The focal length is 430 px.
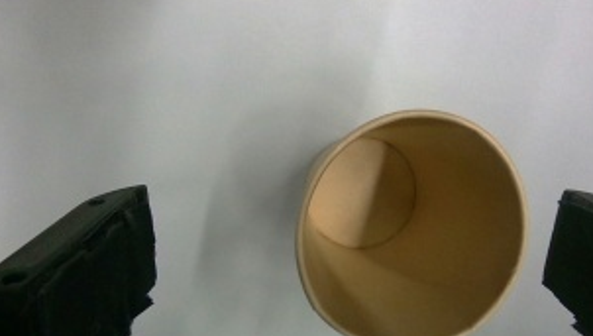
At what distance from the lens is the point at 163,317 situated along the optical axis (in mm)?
203

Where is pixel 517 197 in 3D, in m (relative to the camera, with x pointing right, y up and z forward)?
(0.067, -0.009, 0.125)

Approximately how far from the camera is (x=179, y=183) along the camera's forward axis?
197mm

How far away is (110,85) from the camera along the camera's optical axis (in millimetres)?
190

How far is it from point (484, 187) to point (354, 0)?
103mm

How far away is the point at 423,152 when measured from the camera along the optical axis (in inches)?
6.97

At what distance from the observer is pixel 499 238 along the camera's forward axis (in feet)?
0.45

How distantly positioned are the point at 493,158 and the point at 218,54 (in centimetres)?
12.4

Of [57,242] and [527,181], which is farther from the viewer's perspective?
[527,181]

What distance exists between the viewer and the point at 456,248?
0.525 feet

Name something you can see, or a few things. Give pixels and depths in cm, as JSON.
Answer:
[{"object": "empty brown paper cup", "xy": [411, 228], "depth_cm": 19.6}]

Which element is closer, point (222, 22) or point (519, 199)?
point (519, 199)

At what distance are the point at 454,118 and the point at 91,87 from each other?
0.15 meters

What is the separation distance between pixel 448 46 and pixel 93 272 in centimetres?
18.2

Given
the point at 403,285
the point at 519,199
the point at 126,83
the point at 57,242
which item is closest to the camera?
the point at 57,242

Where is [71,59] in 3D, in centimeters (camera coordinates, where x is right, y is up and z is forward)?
(-9.6, 4.6, 18.8)

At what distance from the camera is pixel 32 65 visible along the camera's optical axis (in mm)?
187

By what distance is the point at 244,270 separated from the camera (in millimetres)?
204
